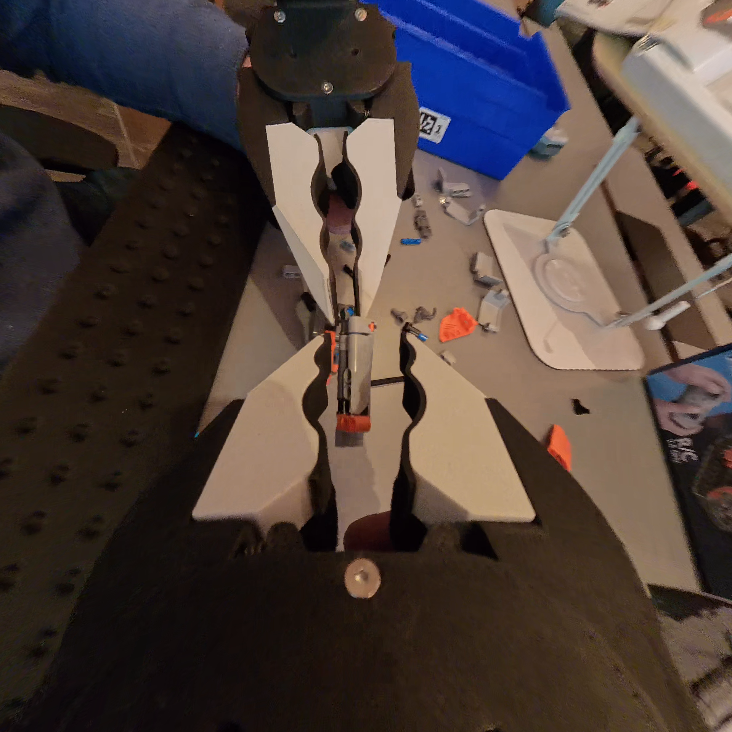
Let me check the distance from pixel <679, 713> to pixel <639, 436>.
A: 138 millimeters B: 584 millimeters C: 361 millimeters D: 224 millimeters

C

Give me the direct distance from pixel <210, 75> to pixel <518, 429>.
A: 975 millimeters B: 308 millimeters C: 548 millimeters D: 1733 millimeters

B

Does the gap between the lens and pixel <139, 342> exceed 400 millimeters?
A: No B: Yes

A

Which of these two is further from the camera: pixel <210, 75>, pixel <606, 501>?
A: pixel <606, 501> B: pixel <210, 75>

A

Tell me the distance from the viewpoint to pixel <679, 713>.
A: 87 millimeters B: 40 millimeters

B

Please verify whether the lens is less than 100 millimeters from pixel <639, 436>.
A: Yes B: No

B

